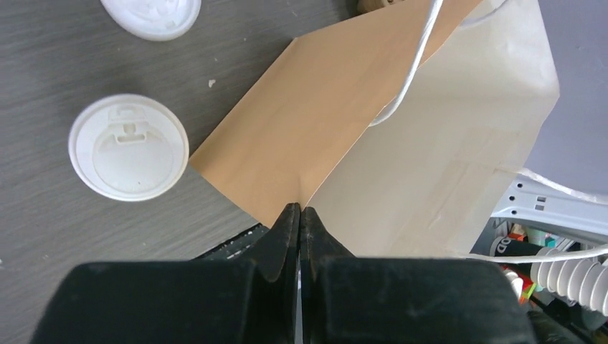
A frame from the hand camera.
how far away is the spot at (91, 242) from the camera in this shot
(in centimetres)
In camera coordinates, the spot at (91, 242) has a depth of 33.4 centimetres.

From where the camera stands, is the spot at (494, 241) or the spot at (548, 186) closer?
Between the spot at (548, 186) and the spot at (494, 241), the nearer to the camera turns out to be the spot at (548, 186).

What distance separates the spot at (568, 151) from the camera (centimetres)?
The camera's distance to the spot at (568, 151) comes out to 58.4 centimetres.

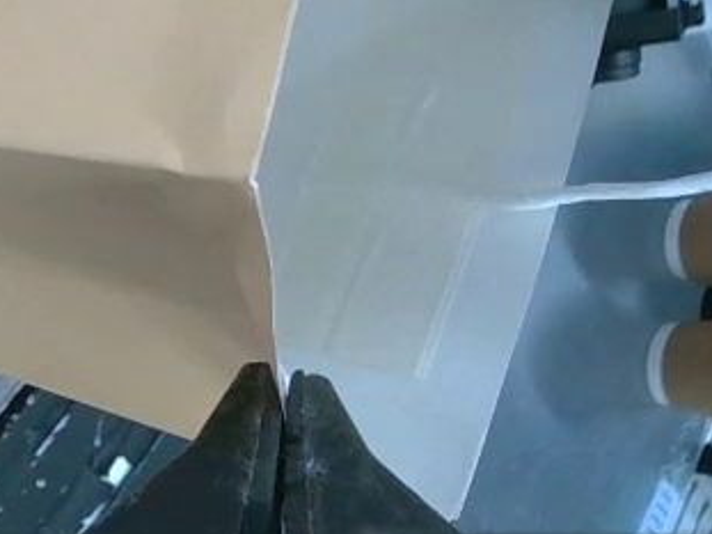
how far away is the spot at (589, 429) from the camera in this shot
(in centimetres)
In camera coordinates, the spot at (589, 429) has a depth of 69.8 centimetres.

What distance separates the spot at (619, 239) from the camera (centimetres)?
The camera's distance to the spot at (619, 239) comes out to 71.6 centimetres.

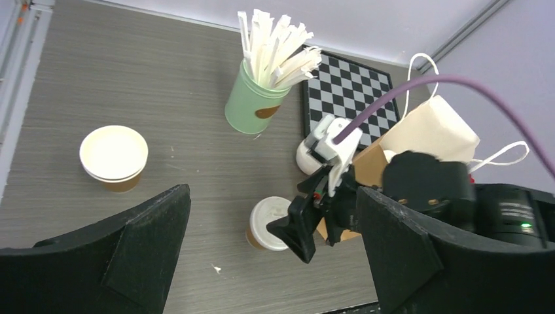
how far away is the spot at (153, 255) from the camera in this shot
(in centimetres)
In camera coordinates, the spot at (153, 255) has a depth of 10.6 centimetres.

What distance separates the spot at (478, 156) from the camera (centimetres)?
The camera's distance to the spot at (478, 156) comes out to 87.4 centimetres.

